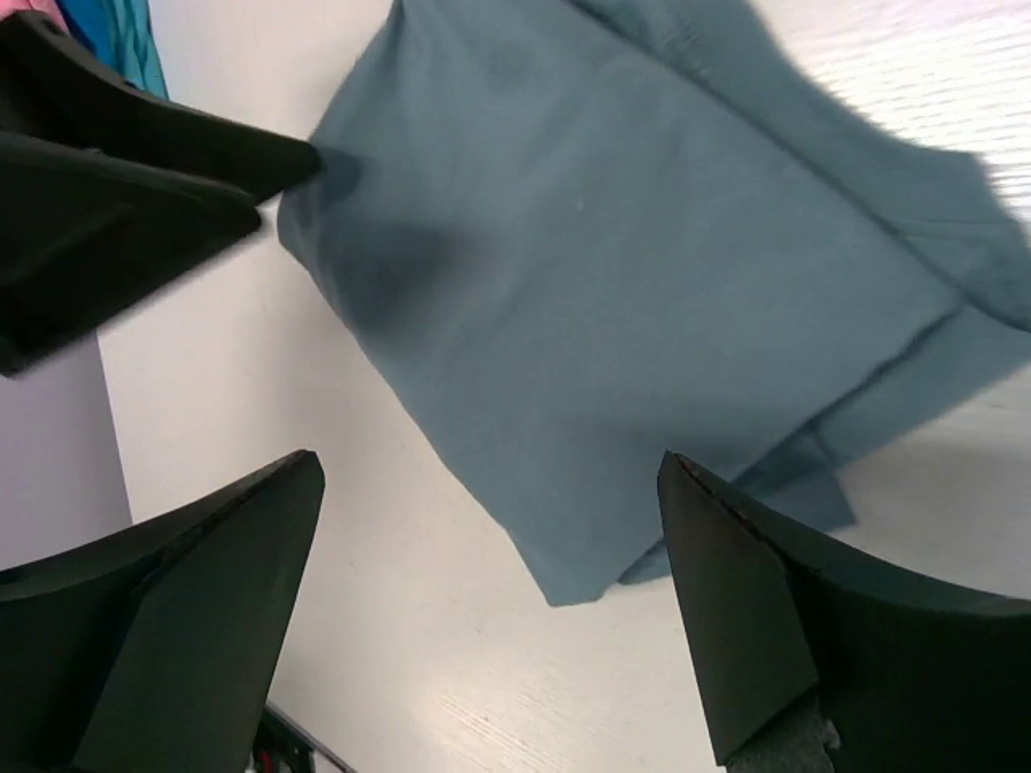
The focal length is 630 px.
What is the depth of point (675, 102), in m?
0.231
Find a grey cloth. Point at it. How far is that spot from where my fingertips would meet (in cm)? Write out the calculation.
Where the fingertips would meet: at (489, 466), depth ~ 14.9 cm
Grey cloth: at (617, 245), depth ~ 24.6 cm
Forward = object depth - fingertip depth = 24.6 - 14.9 = 9.7 cm
Right of the fingertips ~ 4.6 cm
Down from the fingertips ~ -7.5 cm
Distance = sqrt(forward**2 + right**2 + down**2) = sqrt(9.7**2 + 4.6**2 + (-7.5)**2) = 13.1 cm
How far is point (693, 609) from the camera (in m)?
0.123
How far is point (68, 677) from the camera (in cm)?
6.5
